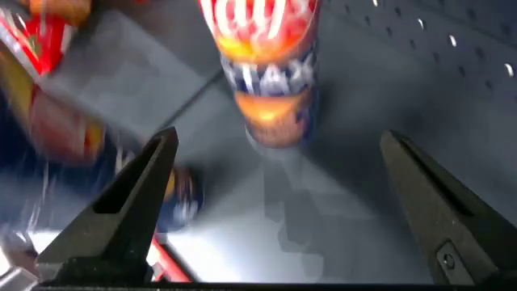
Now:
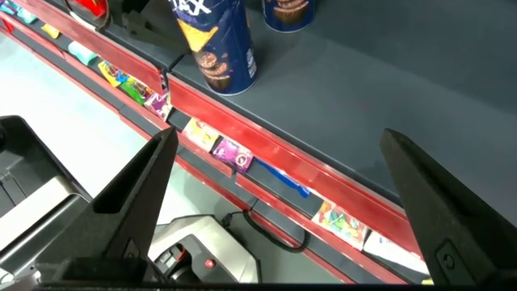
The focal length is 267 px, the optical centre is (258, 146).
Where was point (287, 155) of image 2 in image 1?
out of view
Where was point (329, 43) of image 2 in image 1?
[325, 179]
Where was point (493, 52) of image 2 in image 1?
out of view
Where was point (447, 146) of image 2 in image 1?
out of view
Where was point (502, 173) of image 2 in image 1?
out of view
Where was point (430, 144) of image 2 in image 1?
out of view
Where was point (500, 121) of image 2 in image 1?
out of view
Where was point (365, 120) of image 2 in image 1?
out of view
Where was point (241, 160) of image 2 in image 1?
hidden
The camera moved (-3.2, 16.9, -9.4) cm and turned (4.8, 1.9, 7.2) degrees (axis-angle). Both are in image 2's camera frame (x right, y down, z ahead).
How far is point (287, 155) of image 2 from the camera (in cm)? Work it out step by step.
Same point in image 1: out of view, so can't triangulate
Depth by eye: about 28.5 cm
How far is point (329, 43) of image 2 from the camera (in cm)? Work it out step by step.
Same point in image 1: (325, 179)
Lens distortion: small
With the camera's turn undone = (325, 179) rotated by (-4.8, -1.9, -7.2) degrees = (321, 193)
Parallax in y = 193 - 43 = 150 px
Pixels from centre = 193 - 146 = 47 px
Depth = (focal length * move down - pixels from centre * move ahead) / parallax = (267 * 16.9 - 47 * (-9.4)) / 150 = (4512.3 - (-441.8)) / 150 = 4954.1 / 150 = 33.0 cm
